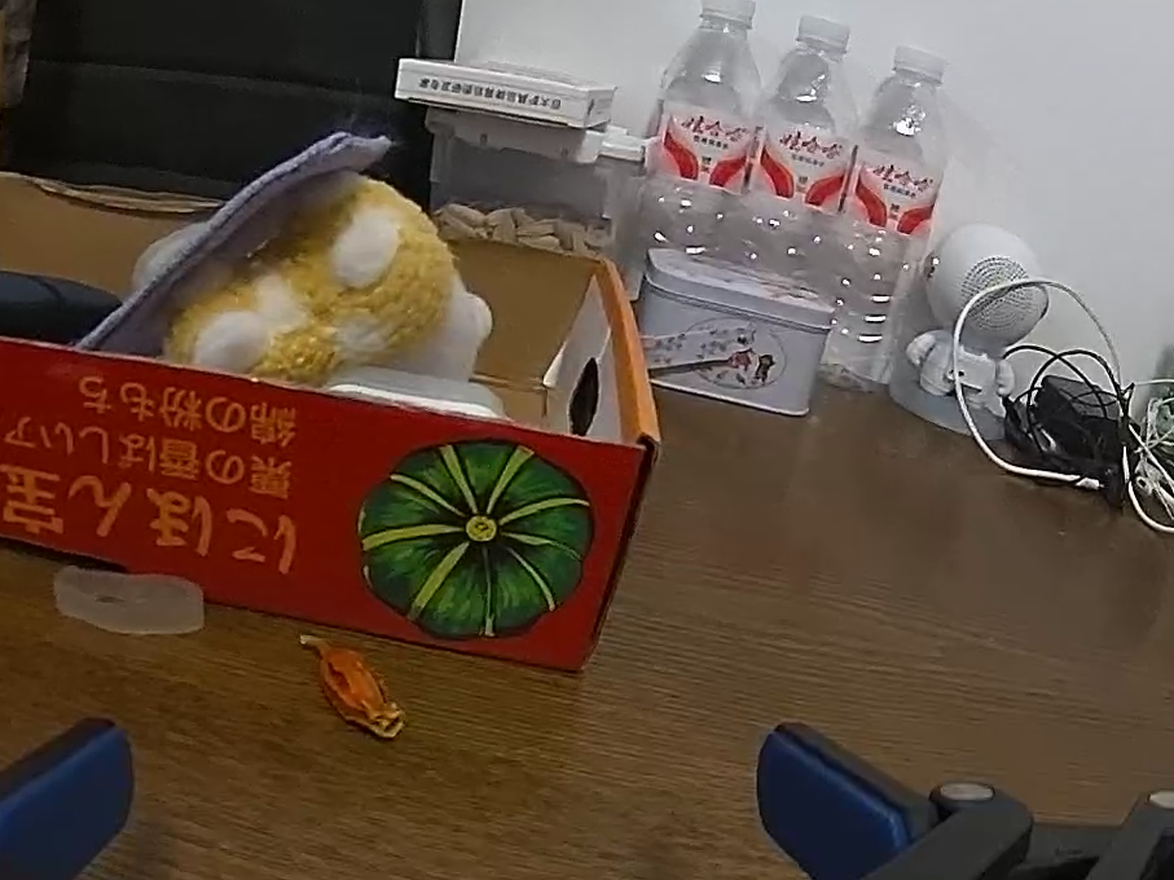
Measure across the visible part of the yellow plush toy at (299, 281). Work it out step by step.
Real span ≈ 8.8 cm
Edges: (189, 285), (458, 276)
Span in pixels = √((458 - 189)² + (285 - 276)²) = 269 px
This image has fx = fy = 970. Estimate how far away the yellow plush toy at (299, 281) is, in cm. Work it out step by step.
Distance = focal length · real span / span in pixels = 970 · 8.8 / 269 = 31.7 cm
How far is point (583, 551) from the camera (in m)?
0.241
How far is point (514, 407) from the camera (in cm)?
43.6
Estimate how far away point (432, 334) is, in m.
0.322
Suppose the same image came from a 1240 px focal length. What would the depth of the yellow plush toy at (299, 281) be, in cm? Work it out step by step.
Distance = focal length · real span / span in pixels = 1240 · 8.8 / 269 = 40.6 cm
